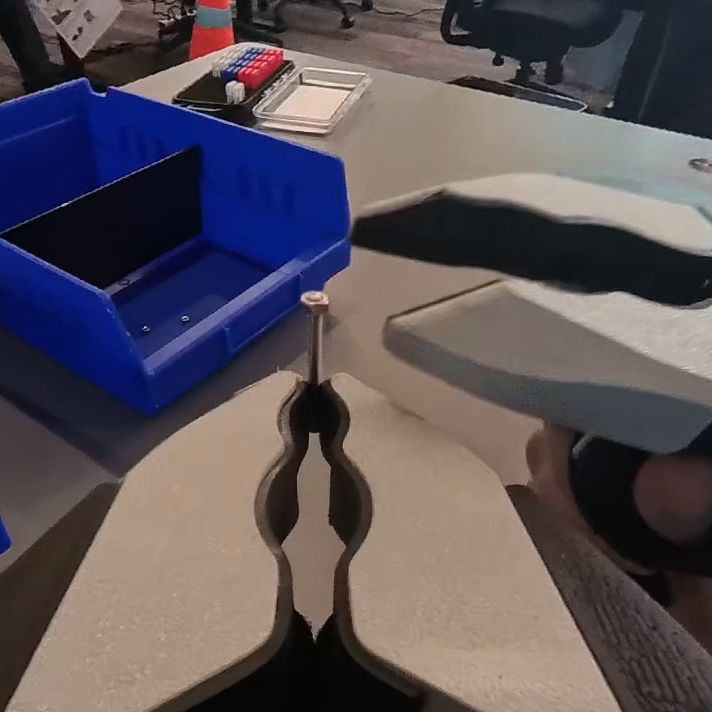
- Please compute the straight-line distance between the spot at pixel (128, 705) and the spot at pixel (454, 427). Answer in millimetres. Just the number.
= 357
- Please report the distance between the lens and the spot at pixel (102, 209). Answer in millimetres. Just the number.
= 468
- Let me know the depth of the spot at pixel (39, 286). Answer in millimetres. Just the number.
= 367
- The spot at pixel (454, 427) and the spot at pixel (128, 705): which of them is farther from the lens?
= spot at pixel (454, 427)
